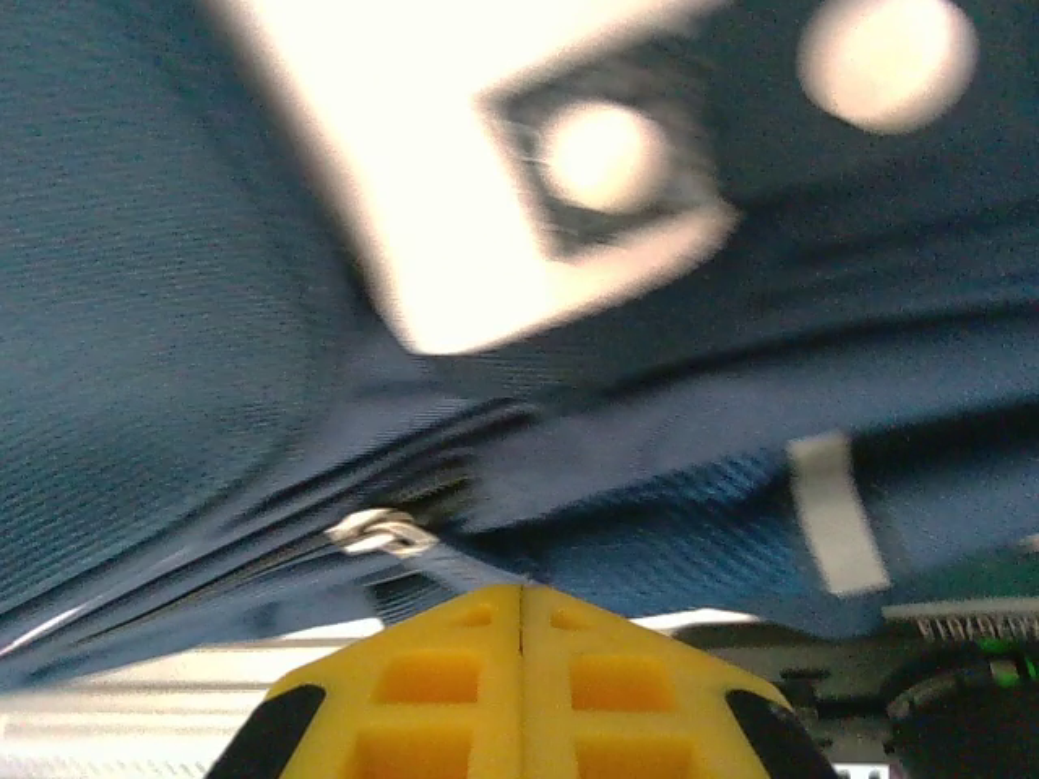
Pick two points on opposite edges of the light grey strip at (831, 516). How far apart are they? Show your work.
Real span ≈ 1.3 cm
Opposite edges: (800, 526), (864, 507)
Apparent span = sqrt((864 - 800)^2 + (526 - 507)^2) = 67 px
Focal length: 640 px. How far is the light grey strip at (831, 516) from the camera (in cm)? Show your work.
Depth = focal length * real span / apparent span = 640 * 1.3 / 67 = 12.4 cm
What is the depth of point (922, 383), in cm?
10.7
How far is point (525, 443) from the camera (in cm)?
12.6
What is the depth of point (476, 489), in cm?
13.3
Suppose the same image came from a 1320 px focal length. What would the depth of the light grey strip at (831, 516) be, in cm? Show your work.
Depth = focal length * real span / apparent span = 1320 * 1.3 / 67 = 25.6 cm
